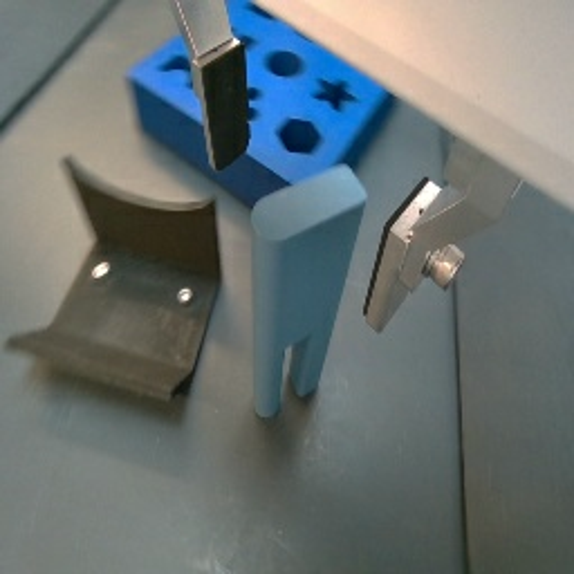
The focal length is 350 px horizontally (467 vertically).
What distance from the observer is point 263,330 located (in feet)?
0.61

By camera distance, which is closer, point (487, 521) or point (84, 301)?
point (487, 521)

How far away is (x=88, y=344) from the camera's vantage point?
0.859ft

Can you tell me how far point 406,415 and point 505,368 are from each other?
0.08 m

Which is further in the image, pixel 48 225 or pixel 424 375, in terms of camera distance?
pixel 48 225

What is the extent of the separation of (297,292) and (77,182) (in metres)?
0.21

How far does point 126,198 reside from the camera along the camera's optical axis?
27.3 centimetres

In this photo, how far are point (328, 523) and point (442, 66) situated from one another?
22.5cm

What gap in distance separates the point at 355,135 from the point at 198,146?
0.16m

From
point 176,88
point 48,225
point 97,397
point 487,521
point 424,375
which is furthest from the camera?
point 176,88

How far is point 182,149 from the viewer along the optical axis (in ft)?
1.22

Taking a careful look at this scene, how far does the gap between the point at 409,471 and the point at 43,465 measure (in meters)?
0.26

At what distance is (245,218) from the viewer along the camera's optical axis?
349mm

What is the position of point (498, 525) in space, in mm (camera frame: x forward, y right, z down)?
(219, 138, 113)

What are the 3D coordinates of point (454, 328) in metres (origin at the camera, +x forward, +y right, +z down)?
(0.308, 0.153, 0.028)

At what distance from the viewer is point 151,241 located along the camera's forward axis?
0.975ft

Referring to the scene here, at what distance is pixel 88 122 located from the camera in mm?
401

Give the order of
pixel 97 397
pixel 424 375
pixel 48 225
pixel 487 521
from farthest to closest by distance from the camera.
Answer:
pixel 48 225 → pixel 424 375 → pixel 97 397 → pixel 487 521

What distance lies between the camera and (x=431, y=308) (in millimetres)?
315

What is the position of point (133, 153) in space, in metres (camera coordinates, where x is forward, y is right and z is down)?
(0.381, -0.161, -0.110)

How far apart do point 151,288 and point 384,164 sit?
27.2 centimetres

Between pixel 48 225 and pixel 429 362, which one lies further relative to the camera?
pixel 48 225

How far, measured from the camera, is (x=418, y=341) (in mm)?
299
